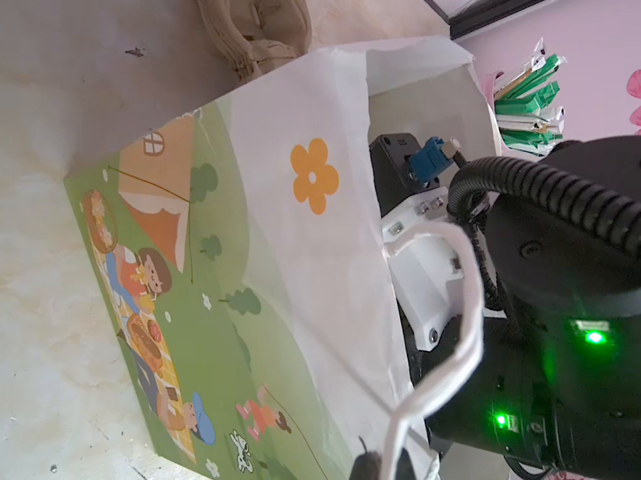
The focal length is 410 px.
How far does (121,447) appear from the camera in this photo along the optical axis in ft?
1.077

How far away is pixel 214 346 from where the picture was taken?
22.6 cm

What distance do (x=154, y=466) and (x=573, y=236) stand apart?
0.356m

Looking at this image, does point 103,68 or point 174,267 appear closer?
point 174,267

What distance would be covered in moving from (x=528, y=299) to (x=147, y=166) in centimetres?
20.0

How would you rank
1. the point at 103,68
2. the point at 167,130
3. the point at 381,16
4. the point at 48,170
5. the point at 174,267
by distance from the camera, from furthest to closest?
1. the point at 381,16
2. the point at 103,68
3. the point at 48,170
4. the point at 174,267
5. the point at 167,130

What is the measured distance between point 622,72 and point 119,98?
729 mm

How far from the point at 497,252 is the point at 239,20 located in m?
0.379

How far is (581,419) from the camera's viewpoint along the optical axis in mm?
132

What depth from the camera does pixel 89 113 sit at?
1.094 ft

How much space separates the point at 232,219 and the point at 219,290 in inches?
1.57

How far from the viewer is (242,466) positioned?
23.9 centimetres

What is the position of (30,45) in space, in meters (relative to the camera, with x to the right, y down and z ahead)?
(-0.195, -0.125, 0.313)

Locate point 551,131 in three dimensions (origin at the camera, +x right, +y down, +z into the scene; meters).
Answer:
(0.332, -0.144, 0.541)

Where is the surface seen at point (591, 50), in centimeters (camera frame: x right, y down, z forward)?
(47.5, -31.1, 65.4)

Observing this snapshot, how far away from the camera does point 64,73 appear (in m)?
0.325

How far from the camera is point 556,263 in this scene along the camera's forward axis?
0.093 meters

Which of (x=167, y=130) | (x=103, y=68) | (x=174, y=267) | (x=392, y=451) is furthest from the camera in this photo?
(x=103, y=68)

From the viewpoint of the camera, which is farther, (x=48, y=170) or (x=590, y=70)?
(x=590, y=70)

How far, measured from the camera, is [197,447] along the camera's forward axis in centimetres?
27.8

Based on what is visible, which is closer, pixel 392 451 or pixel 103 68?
pixel 392 451

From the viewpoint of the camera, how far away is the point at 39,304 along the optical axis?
0.303m

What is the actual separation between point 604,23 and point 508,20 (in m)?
0.179
